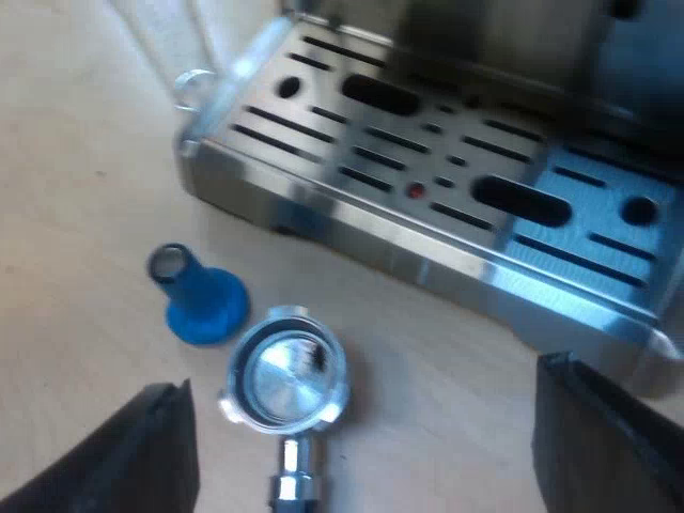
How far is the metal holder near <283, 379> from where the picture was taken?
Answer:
337mm
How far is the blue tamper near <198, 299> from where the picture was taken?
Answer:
374mm
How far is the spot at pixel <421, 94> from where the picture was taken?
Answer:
397mm
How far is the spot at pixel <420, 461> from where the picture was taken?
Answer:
353mm
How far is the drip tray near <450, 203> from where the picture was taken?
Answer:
357mm
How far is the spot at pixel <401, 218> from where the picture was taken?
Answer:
359mm
